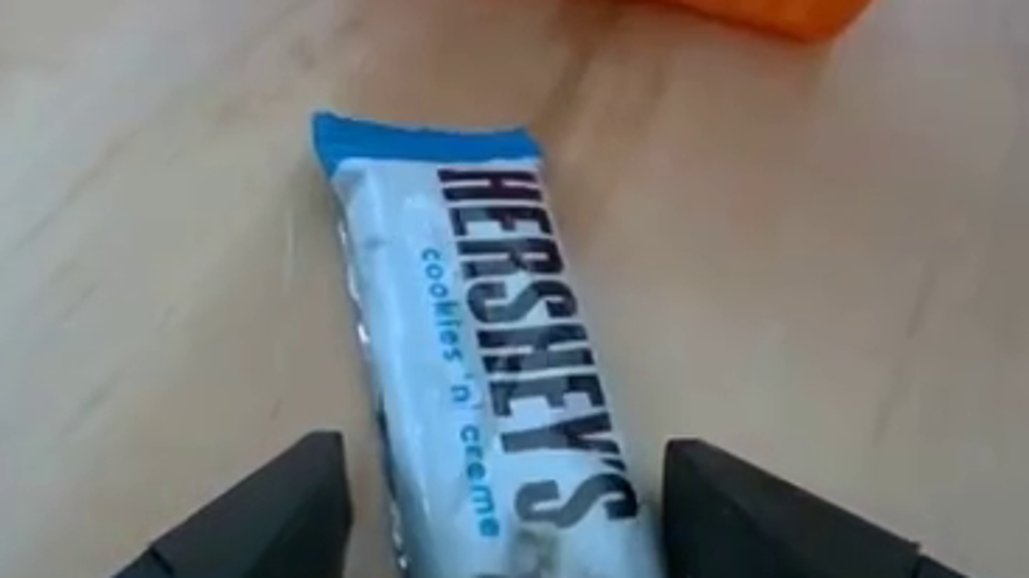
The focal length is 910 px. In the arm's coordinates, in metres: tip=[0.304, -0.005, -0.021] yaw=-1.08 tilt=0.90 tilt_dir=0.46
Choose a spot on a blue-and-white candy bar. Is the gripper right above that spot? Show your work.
Blue-and-white candy bar: at (506, 439)
Going straight down, the gripper lands at: (506, 479)
Error right in the picture ~ -0.002 m
Error up in the picture ~ -0.001 m
Picture right, in the arm's axes = (cos(yaw), sin(yaw)) = (cos(-1.08), sin(-1.08)) = (0.471, -0.882)
Picture up, in the arm's axes = (-sin(yaw), cos(yaw)) = (0.882, 0.471)
Move = error right * picture right + error up * picture up = -0.002 * (0.471, -0.882) + (-0.001) * (0.882, 0.471) = (-0.002, 0.001) m
Goal = tip + move = (0.304, -0.005) + (-0.002, 0.001) = (0.302, -0.004) m
Length of the move = sqrt((-0.002)**2 + 0.001**2) = 0.002 m
Lined up (within 0.02 m)? 0.002 < 0.02, so yes
